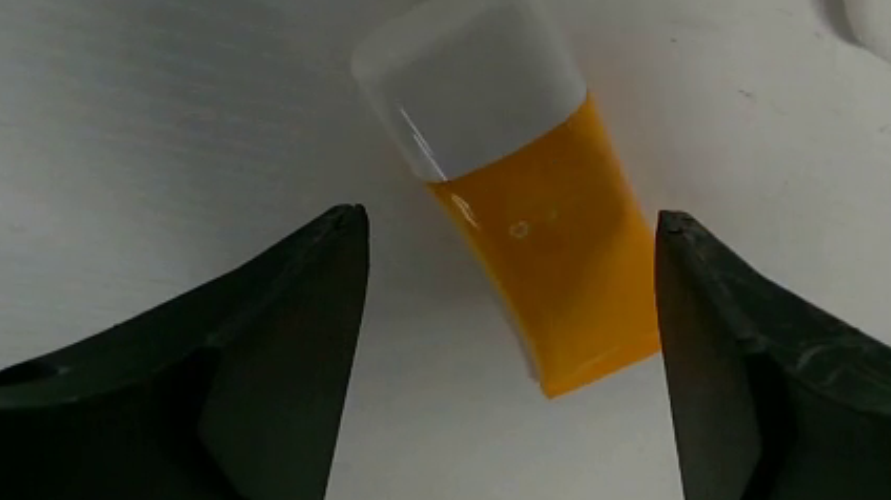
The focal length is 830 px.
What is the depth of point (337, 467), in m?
0.225
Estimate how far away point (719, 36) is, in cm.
16.8
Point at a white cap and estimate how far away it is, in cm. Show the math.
Position in the image: (471, 74)
Opposite edges: (385, 123), (555, 28)
Apparent size = sqrt((555 - 385)^2 + (123 - 28)^2) = 195 px
True size ≈ 3.7 cm
Distance = focal length * true size / apparent size = 830 * 3.7 / 195 = 15.7 cm
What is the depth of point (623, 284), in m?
0.188
